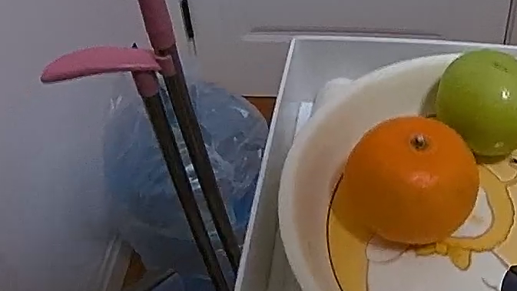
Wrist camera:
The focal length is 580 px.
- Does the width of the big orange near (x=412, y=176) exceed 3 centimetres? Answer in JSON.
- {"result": true}
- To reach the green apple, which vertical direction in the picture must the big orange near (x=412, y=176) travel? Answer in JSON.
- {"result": "up"}
